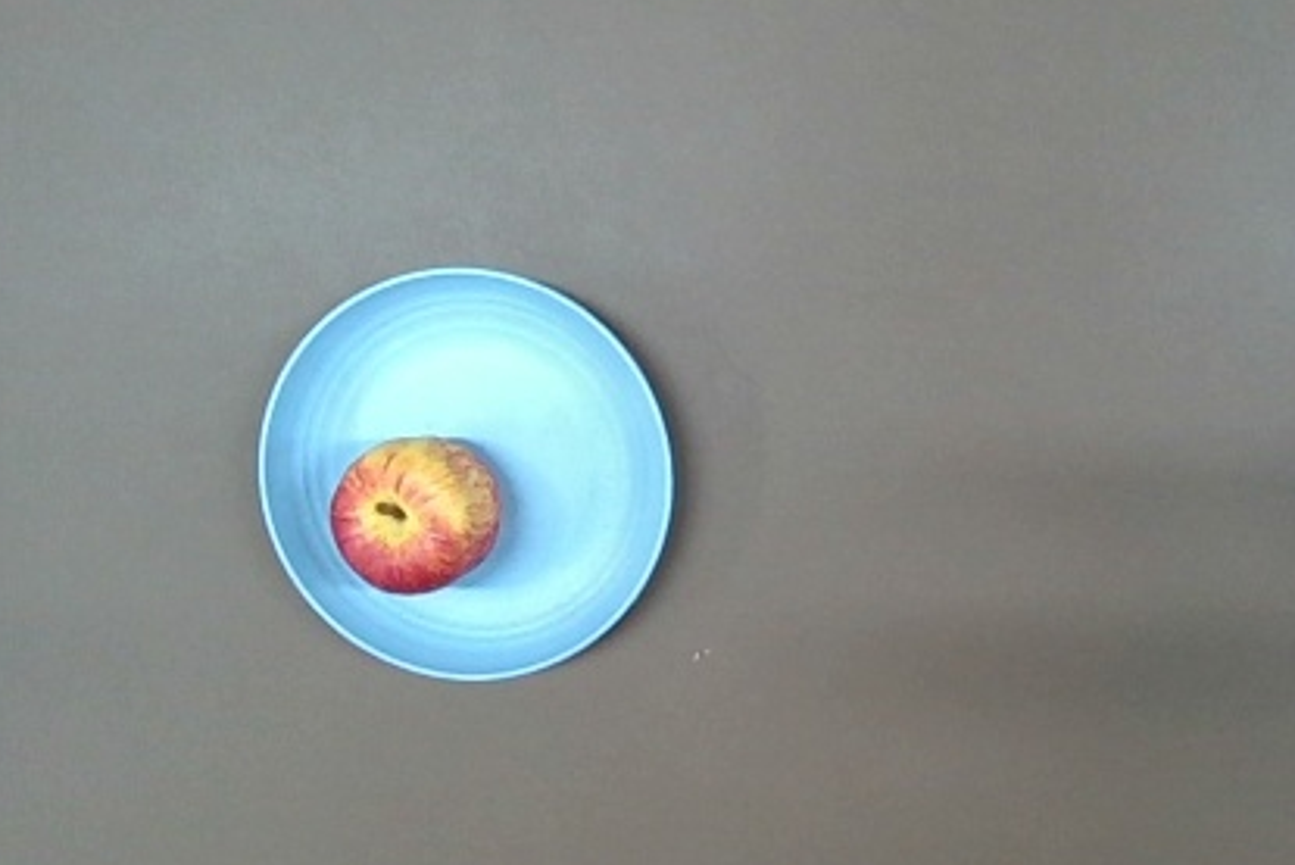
[INFO] lens-to-light blue plate distance: 59.0 centimeters
[INFO] the apple - width: 7.4 centimeters
[INFO] the light blue plate width, estimated: 19.8 centimeters
